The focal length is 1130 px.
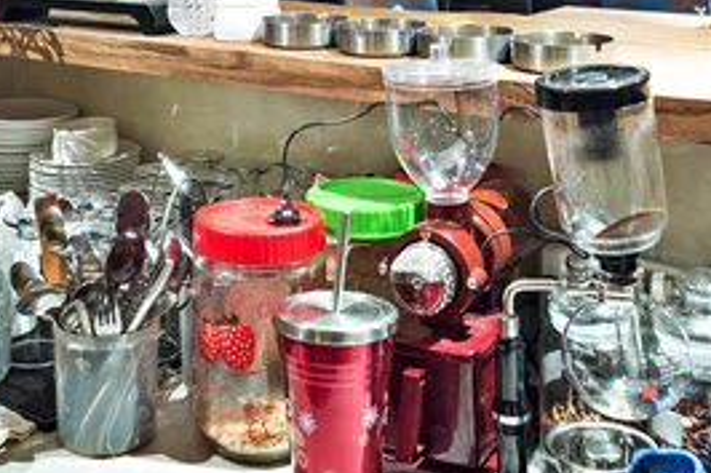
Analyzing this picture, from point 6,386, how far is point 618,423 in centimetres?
68

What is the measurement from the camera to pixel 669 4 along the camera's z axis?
5819mm

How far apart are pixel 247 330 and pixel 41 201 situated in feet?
1.31

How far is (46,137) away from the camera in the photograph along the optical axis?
1749 millimetres

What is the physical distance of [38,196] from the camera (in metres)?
1.50

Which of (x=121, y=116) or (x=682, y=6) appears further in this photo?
(x=682, y=6)

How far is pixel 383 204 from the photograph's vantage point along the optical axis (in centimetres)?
124

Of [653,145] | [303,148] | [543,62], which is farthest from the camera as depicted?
[303,148]

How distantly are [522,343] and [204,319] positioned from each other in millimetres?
343

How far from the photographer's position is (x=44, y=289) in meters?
1.22

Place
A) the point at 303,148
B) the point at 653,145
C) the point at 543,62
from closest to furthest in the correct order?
the point at 653,145 → the point at 543,62 → the point at 303,148

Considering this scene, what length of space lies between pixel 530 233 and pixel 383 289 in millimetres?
180

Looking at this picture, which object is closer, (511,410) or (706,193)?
(511,410)

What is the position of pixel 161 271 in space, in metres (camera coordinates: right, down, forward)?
(-0.21, 0.04, 1.24)

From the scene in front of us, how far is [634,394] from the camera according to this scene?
1.06 meters

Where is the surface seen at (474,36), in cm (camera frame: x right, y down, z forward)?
(14, -23, 132)

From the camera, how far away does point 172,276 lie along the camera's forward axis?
1.26 metres

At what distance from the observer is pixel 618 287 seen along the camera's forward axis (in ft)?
3.30

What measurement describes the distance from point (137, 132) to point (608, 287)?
1004 millimetres

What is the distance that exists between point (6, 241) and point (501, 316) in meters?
0.76

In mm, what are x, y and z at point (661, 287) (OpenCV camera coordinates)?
(313, 50, 1208)

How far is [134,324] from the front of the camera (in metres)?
1.18

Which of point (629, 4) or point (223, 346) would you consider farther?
point (629, 4)
